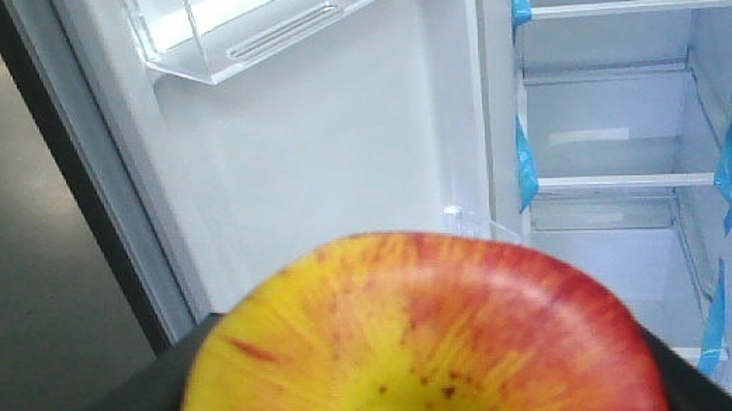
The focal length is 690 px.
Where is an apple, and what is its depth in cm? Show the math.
Location: (417, 392)
Opposite edges: (186, 392), (663, 392)
Size in the image = 663 - 186 = 477 px
True size ≈ 5.9 cm
Depth = focal length * true size / size in the image = 690 * 5.9 / 477 = 8.5 cm
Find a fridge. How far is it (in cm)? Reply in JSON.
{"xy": [576, 69], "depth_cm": 121.8}
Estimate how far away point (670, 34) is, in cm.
116.9
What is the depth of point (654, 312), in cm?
125.8
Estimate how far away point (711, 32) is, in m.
1.073
